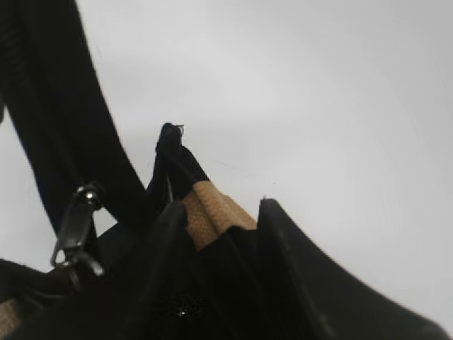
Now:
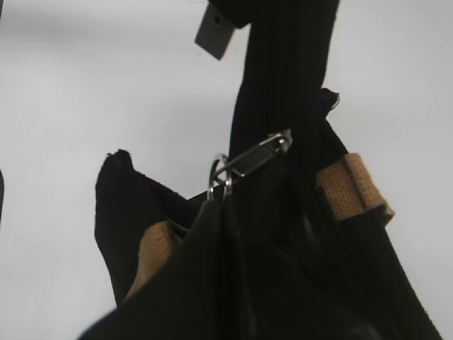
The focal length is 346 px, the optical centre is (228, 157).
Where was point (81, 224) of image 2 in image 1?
out of view
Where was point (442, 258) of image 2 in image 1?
[338, 249]
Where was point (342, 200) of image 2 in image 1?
[198, 229]
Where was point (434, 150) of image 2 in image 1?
[316, 151]
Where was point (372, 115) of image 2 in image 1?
[259, 128]
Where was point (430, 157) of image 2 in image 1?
[314, 158]
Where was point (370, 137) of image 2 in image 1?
[260, 148]
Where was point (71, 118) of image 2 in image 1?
out of view
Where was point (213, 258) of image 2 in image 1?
on the gripper
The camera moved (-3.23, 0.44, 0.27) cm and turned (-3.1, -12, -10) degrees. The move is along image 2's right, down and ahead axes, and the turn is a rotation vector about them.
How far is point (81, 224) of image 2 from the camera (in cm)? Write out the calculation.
Same point in image 1: out of view, so can't triangulate
Depth by eye: about 29.5 cm
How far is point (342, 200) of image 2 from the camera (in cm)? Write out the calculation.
Same point in image 1: (198, 229)
Lens distortion: small
With the camera's turn undone = (198, 229) rotated by (3.1, 12, 10) degrees = (260, 210)
Disparity in x = 260 - 342 = -82 px
Pixels from centre = 260 - 228 = 32 px
Depth = (focal length * move right - pixels from centre * move ahead) / disparity = (346 * (-3.23) - 32 * 0.27) / (-82) = (-1117.58 - 8.64) / (-82) = -1126.22 / (-82) = 13.7 cm
